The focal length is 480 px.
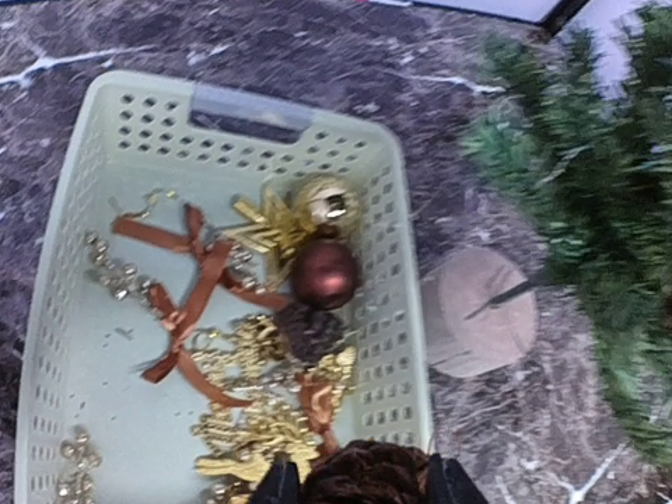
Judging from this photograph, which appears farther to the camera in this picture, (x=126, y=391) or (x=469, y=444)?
(x=469, y=444)

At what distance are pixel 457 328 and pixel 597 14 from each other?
2.299 ft

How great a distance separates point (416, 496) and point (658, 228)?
0.131m

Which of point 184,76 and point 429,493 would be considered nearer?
point 429,493

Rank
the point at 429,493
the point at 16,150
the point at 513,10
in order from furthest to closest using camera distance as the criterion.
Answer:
the point at 513,10
the point at 16,150
the point at 429,493

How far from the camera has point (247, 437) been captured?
11.16 inches

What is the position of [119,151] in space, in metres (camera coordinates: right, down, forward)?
(-0.156, -0.070, 0.316)

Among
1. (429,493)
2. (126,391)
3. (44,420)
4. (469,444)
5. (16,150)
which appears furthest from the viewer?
(469,444)

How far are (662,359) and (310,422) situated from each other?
216mm

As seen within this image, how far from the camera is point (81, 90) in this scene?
34.0 cm

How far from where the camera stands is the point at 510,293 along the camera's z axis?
33.1 centimetres

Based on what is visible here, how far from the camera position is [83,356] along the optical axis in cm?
26.7

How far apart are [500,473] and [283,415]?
0.618ft

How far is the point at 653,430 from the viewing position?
0.172 metres

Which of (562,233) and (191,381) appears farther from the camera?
(191,381)

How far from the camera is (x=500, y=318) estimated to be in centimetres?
34.5

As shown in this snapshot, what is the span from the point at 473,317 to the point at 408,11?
1.377ft

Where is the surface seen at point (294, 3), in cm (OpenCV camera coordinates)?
(-4.7, -27.2, 47.8)

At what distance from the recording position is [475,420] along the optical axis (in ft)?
1.174

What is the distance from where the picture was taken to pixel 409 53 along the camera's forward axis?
51.7 cm

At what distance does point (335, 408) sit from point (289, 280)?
0.091 metres

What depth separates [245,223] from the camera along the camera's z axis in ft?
1.145

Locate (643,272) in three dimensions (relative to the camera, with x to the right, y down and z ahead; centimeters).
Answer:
(11.8, 0.9, 15.8)
